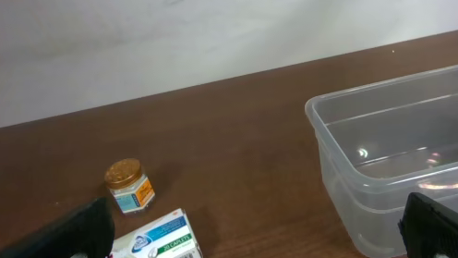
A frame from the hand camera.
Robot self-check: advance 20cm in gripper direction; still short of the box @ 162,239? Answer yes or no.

No.

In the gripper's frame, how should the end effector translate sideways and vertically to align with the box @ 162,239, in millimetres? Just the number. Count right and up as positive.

-85, -148

